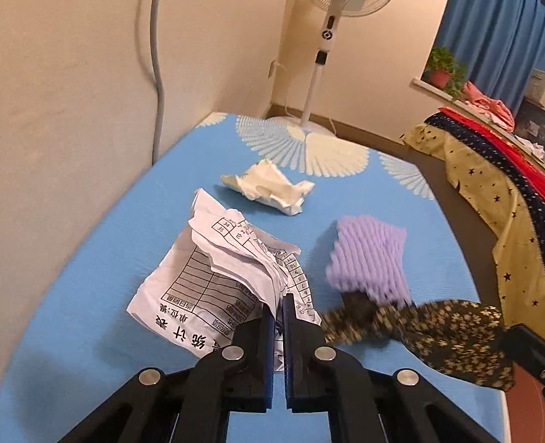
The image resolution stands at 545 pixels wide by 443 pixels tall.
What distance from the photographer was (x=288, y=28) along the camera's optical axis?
1145 millimetres

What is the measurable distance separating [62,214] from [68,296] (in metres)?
0.071

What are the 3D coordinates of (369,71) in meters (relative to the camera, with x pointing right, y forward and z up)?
(0.523, 1.226, 0.827)

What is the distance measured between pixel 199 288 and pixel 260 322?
0.032 m

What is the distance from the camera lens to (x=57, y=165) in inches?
6.35

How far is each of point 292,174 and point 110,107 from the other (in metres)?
0.270

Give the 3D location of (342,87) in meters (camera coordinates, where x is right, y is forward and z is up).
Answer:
(0.382, 1.314, 0.747)

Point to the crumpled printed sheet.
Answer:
[219, 276]

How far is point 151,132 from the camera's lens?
308mm

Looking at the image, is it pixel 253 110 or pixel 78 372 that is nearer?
pixel 78 372

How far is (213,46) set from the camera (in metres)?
0.392

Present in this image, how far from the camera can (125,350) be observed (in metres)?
0.163

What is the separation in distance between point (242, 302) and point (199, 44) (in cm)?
39.7

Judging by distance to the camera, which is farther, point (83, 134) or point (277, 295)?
point (83, 134)

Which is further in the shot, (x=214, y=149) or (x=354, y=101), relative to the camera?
(x=354, y=101)

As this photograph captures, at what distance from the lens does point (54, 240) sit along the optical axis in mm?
175

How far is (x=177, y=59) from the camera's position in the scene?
0.972ft

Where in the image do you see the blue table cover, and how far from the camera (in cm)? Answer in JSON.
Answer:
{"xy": [76, 341], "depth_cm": 15.0}

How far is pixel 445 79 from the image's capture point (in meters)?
1.303
